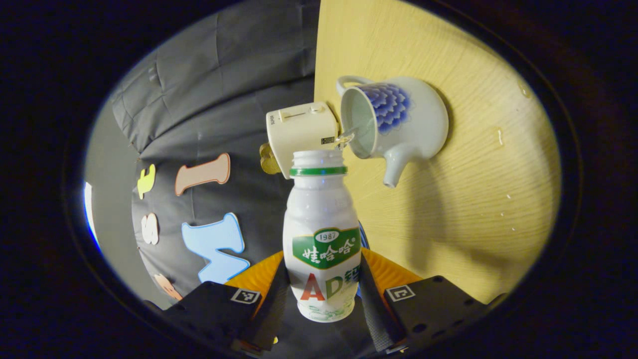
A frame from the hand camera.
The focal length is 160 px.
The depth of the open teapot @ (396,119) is 0.08 metres.
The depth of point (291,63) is 0.55 metres.
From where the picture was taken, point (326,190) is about 0.09 metres away.
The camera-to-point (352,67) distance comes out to 0.19 metres.
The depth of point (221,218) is 0.48 metres.
